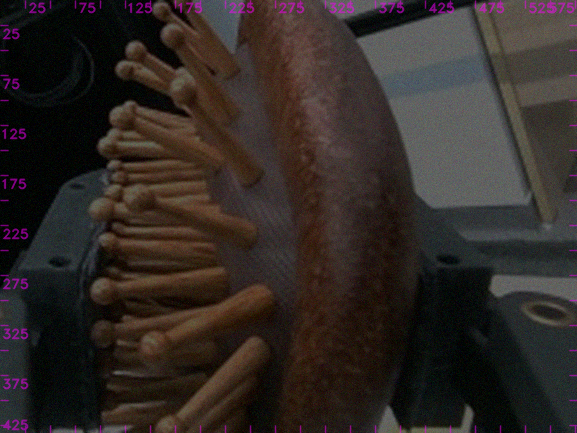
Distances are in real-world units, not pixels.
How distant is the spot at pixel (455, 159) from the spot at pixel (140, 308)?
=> approximately 154.3 cm
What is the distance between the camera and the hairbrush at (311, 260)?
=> approximately 6.9 cm
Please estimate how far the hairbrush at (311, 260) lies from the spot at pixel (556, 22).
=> approximately 140.2 cm
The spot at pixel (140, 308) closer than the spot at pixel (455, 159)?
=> yes
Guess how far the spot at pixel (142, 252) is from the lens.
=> approximately 8.7 cm
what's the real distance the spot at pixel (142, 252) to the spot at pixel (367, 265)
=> approximately 3.7 cm
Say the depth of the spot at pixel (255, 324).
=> approximately 8.1 cm
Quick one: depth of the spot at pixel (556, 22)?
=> approximately 129.5 cm
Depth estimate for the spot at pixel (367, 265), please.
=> approximately 6.7 cm
